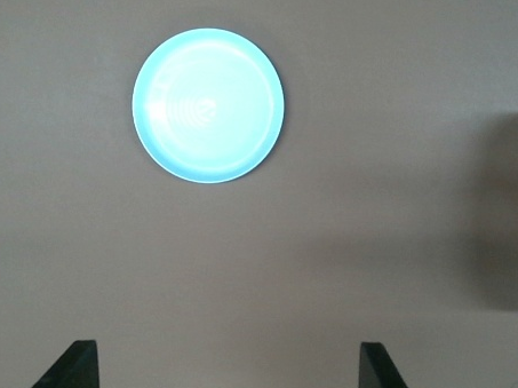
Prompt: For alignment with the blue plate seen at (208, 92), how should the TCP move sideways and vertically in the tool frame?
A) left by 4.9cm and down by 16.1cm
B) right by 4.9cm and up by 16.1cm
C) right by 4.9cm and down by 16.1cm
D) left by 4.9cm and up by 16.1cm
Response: D

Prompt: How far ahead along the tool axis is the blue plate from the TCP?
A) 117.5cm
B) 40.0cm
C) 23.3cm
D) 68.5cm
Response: B

